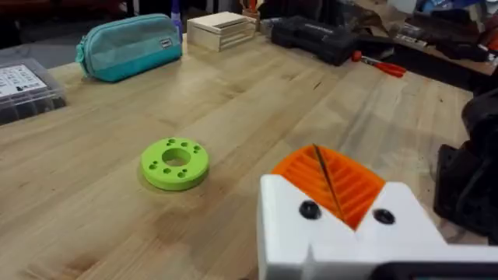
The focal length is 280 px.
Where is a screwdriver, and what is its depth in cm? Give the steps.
Position in the image: (394, 70)
Endpoints: (353, 54), (404, 73)
Apparent span = sqrt((404 - 353)^2 + (73 - 54)^2) = 54 px
Actual span: about 15.3 cm
Distance = focal length * actual span / apparent span = 280 * 15.3 / 54 = 79.3 cm
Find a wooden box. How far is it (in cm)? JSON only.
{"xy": [223, 29], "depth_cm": 74.3}
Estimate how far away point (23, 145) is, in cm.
38.6
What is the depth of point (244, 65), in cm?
71.4
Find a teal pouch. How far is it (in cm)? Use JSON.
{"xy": [128, 46], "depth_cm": 56.6}
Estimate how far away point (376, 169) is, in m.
0.46
